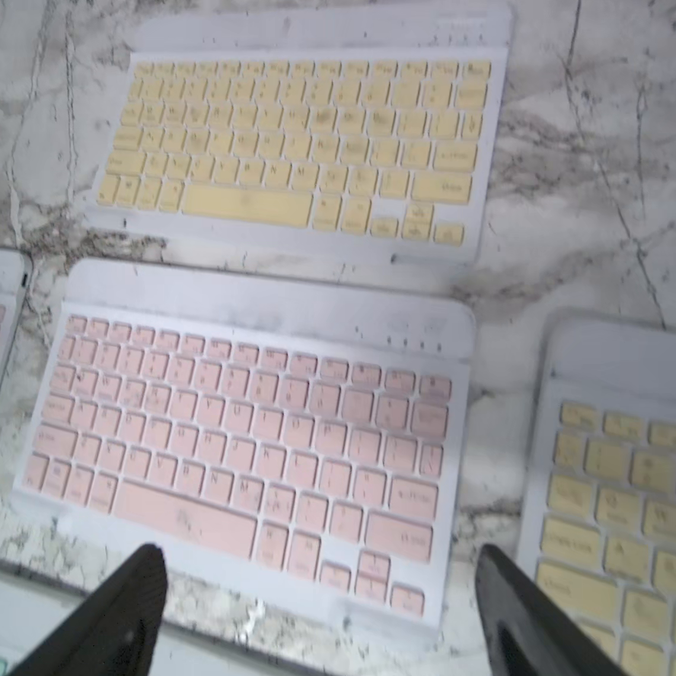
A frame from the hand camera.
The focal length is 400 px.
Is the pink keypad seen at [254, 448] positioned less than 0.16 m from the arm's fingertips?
yes
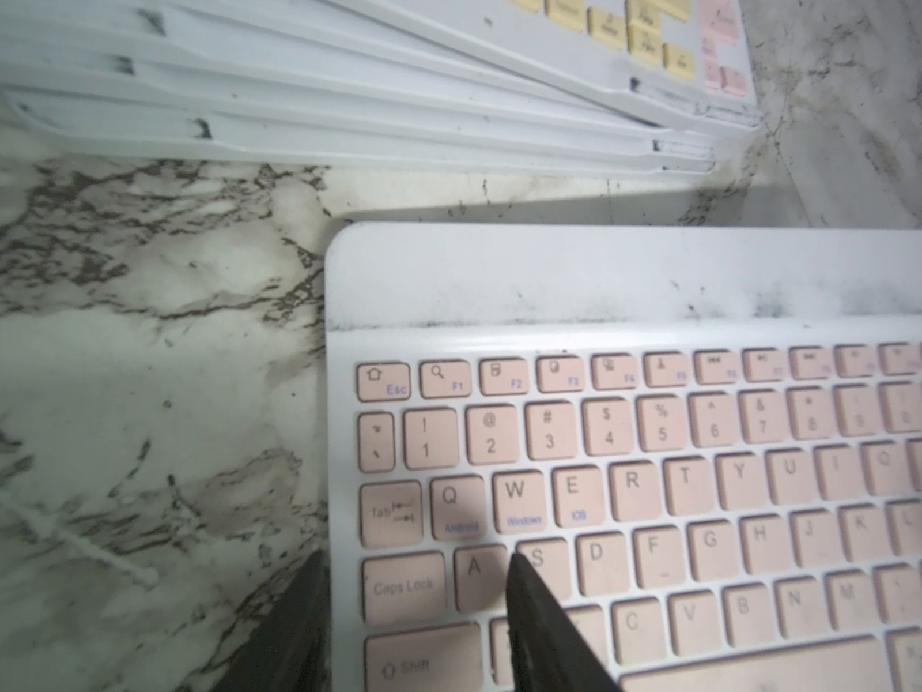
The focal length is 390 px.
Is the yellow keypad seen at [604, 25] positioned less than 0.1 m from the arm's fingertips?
no
